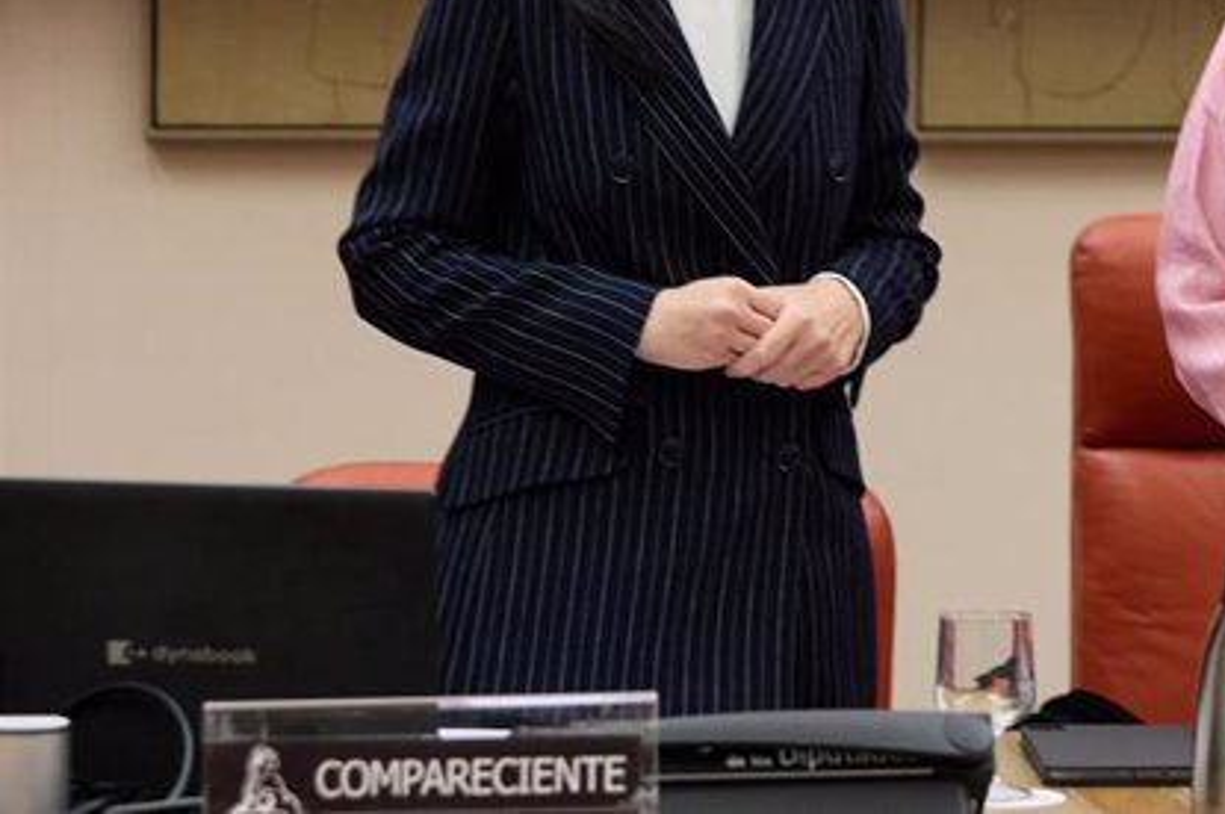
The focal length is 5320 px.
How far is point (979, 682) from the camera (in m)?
3.65
